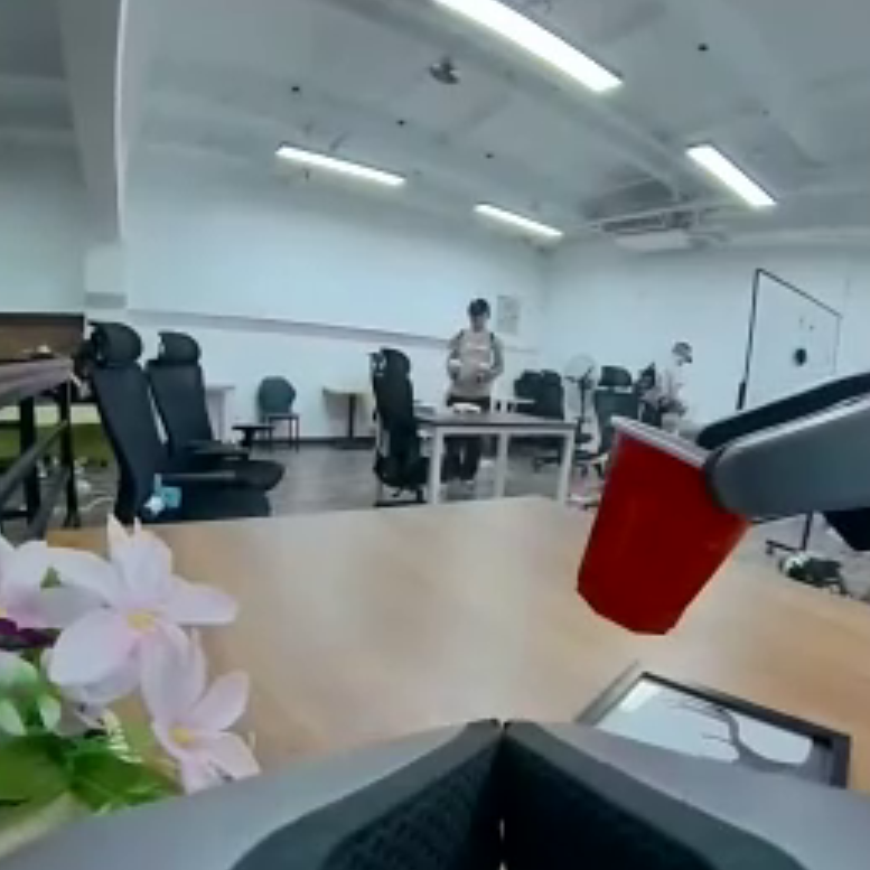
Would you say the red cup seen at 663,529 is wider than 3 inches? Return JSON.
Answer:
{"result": false}
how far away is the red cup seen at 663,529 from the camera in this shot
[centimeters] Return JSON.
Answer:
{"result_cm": 18.5}
